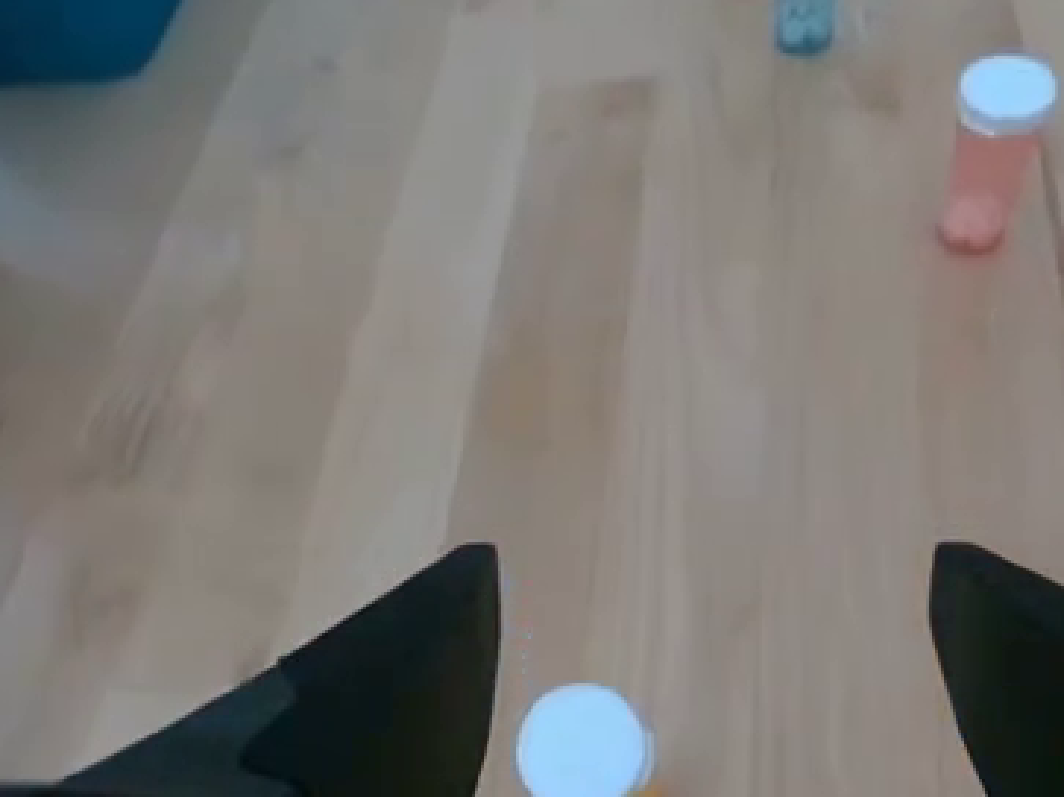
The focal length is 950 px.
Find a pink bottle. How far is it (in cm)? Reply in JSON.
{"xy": [1009, 83], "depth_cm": 26.7}
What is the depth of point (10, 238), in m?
0.378
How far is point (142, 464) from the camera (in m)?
0.314
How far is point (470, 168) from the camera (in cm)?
36.4
